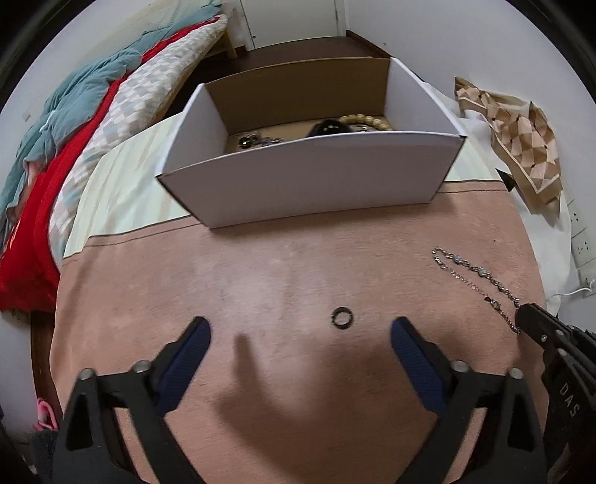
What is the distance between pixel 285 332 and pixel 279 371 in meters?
0.026

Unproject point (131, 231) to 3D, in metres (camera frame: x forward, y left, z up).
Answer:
(0.188, 0.174, 0.022)

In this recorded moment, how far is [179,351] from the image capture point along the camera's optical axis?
0.079m

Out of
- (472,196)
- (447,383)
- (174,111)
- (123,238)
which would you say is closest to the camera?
(447,383)

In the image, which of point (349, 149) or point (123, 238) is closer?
point (349, 149)

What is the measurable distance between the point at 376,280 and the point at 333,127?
125mm

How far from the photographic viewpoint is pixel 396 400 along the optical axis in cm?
11.0

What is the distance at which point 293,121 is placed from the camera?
0.206 meters

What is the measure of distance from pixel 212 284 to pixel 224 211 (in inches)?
2.07

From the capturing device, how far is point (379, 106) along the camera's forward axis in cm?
18.8

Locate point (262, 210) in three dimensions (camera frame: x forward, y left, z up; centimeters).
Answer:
(15.4, 2.6, 2.9)

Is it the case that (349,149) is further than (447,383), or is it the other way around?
(349,149)

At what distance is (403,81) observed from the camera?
0.134 m

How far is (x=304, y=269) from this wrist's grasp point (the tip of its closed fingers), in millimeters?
31

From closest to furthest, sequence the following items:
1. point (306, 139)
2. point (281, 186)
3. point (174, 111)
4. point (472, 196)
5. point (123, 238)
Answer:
1. point (306, 139)
2. point (281, 186)
3. point (472, 196)
4. point (123, 238)
5. point (174, 111)

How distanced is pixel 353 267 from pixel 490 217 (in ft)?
0.441

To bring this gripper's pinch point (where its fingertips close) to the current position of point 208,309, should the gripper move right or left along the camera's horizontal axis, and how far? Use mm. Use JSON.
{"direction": "left", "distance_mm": 65}

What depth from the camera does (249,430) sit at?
4.45 inches

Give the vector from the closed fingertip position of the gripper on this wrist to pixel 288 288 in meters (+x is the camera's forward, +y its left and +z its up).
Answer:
(0.016, 0.007, 0.011)

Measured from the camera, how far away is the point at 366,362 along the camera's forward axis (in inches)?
4.84

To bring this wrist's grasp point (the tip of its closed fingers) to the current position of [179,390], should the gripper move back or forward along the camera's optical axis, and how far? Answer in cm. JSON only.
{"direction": "back", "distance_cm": 6.0}

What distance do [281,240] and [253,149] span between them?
0.073 m

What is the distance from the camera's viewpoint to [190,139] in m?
0.140

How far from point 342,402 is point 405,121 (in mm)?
217

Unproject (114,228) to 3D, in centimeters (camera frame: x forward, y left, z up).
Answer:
(19.0, 20.5, 2.6)

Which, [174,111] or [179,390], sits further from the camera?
[174,111]

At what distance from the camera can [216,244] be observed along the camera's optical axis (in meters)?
0.167
